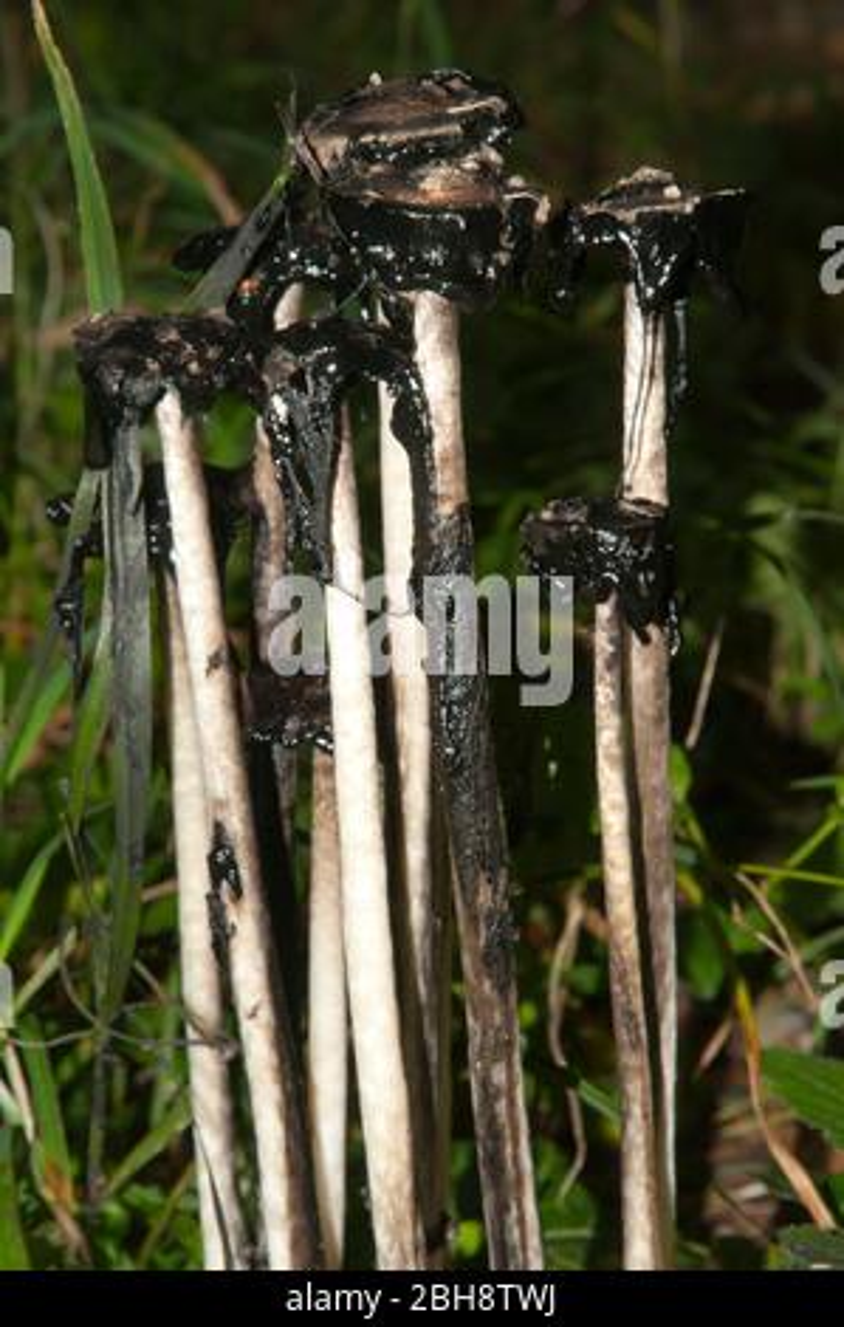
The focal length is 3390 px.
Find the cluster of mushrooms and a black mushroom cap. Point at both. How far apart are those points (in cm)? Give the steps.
Cluster of mushrooms: pixel (427, 741), depth ~ 68.4 cm
Black mushroom cap: pixel (424, 184), depth ~ 62.7 cm
Difference in the image plane ~ 10.4 cm
Depth difference = 68.4 - 62.7 = 5.7 cm
Distance = sqrt(difference in the image plane**2 + depth difference**2) = sqrt(10.4**2 + 5.7**2) = 11.9 cm
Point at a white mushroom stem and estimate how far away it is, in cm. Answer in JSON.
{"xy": [481, 859], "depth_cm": 66.9}
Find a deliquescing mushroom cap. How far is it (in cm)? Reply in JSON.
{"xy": [653, 235], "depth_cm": 64.9}
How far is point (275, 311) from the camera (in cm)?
67.0
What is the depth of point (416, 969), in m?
0.71
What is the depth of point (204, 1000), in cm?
73.3
